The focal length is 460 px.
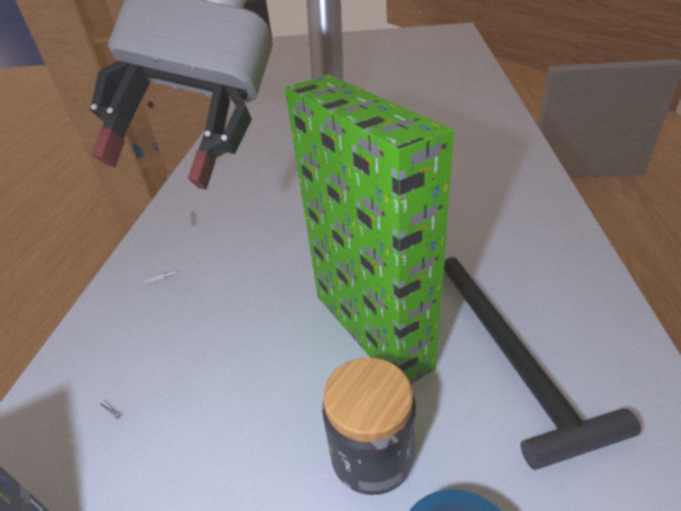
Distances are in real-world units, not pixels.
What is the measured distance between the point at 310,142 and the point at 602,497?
424 millimetres

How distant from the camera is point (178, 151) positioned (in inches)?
85.48

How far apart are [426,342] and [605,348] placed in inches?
8.80

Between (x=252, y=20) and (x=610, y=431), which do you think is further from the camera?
(x=610, y=431)

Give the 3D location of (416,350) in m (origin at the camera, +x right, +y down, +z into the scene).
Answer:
(0.080, 0.101, 0.482)

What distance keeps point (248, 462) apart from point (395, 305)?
21.8cm

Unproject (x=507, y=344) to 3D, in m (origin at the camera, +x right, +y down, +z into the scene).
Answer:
(0.190, 0.101, 0.520)

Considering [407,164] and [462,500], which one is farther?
[462,500]

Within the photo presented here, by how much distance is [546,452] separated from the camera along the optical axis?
41.7 cm

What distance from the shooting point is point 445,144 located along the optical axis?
0.349m

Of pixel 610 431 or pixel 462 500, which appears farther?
pixel 610 431

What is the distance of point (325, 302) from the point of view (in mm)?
617

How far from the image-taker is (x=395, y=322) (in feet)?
1.463

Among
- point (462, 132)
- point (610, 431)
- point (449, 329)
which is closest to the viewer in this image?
point (610, 431)

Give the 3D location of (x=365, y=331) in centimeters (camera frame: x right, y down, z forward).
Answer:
(2.9, 8.8, 52.7)

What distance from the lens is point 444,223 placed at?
1.302ft

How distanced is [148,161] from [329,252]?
191.3cm

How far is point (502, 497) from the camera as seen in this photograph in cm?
41.3

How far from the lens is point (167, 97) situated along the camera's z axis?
79.65 inches

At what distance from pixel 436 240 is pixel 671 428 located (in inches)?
12.11

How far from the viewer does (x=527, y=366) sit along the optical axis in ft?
1.613

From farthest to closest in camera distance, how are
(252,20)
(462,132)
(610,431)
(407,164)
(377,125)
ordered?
(462,132) → (610,431) → (252,20) → (377,125) → (407,164)

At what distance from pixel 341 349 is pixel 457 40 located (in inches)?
55.14
